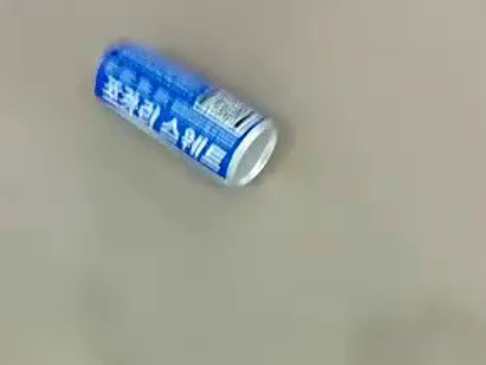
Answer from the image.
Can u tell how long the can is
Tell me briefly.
Around 14.0 cm long.
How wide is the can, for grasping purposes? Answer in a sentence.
That'd be about 5.2 cm.
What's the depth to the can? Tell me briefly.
Maybe 39.6 cm.
